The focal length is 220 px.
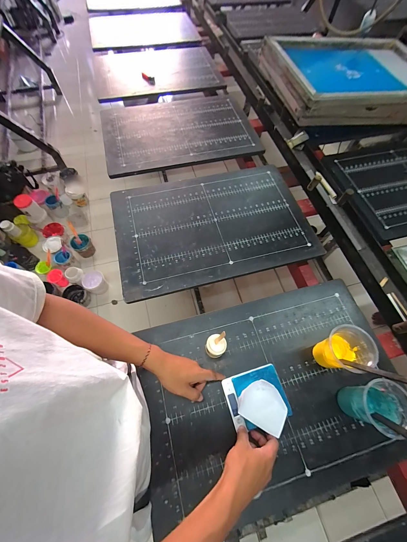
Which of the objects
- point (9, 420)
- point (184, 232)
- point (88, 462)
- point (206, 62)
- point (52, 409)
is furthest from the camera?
point (206, 62)

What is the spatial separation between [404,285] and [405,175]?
1.465 feet

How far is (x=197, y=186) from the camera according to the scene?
75.0cm

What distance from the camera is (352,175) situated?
0.777 m

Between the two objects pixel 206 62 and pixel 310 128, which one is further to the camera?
pixel 206 62

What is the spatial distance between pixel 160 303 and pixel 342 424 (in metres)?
1.086

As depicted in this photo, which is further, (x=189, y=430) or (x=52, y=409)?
(x=189, y=430)

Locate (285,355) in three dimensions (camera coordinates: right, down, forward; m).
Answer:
(0.197, 0.203, 0.532)

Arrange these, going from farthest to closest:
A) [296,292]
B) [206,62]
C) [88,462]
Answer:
[206,62] → [296,292] → [88,462]

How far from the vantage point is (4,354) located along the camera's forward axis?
0.203 metres

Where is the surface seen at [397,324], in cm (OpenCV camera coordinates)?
(47.4, 13.2, 54.1)

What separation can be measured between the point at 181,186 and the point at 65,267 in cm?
103.2

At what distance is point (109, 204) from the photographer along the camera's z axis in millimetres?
1748

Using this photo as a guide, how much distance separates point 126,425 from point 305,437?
37.5 centimetres

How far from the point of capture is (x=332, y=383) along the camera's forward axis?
0.504m

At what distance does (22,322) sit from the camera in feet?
0.802

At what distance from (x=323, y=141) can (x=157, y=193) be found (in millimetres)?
667

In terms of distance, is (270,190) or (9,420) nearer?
(9,420)

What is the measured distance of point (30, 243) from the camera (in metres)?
1.481

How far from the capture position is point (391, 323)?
0.562m

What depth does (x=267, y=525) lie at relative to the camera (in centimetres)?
90.9

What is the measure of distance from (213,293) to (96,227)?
992 millimetres

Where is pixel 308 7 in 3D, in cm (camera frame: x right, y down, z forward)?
(78.9, -198.5, 166.5)
